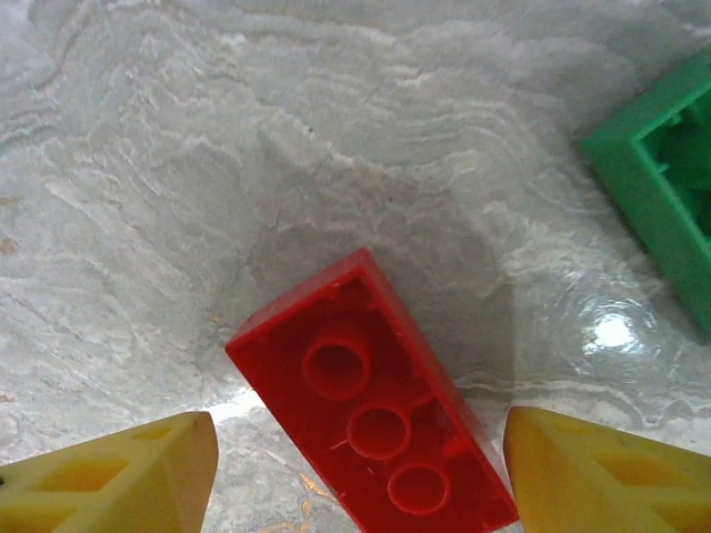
> Give the along-axis distance from the fingertip plane to the green lego at (661, 189). In millimetres, please.
9mm
> left or right of the jaws: the green lego at (661, 189)
right
> Left/right offset of the upside-down red lego at (378, 422) with respect to the end effector, in millimetres?
right 3mm
